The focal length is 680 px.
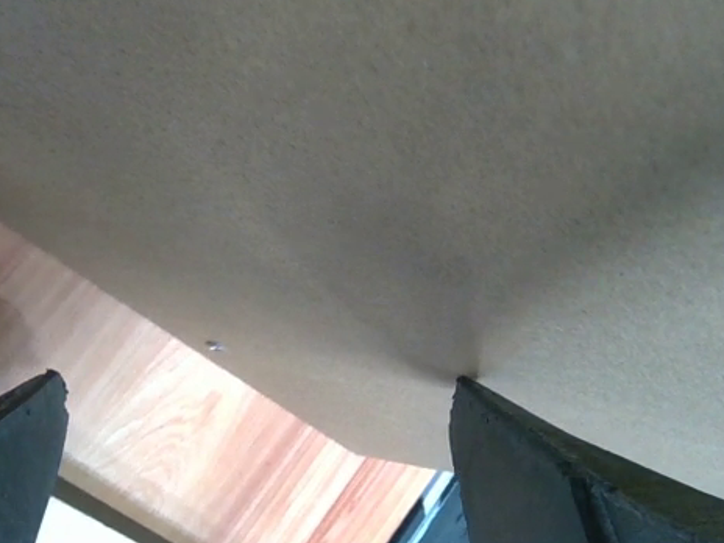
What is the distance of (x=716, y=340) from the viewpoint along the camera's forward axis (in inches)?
4.23

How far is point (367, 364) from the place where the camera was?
151 millimetres

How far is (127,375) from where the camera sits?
170mm

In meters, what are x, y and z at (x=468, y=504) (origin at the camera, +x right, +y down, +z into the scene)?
(0.021, 0.047, 0.137)

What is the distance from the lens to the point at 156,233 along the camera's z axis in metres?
0.119

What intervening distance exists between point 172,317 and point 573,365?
0.086 meters

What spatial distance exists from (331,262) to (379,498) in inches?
8.69

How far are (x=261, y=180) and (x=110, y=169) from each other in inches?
1.02

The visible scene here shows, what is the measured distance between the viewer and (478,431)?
0.132 m

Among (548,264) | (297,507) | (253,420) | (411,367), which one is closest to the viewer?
(548,264)

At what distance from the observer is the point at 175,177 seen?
102mm

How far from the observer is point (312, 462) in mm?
254

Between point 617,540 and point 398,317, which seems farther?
point 398,317

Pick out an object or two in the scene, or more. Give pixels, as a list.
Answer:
- board (369, 117)

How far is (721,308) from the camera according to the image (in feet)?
0.325

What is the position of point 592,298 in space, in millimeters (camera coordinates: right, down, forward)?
(33, 4, 105)

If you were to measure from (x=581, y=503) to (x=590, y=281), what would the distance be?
0.100 ft

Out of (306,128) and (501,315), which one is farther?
(501,315)
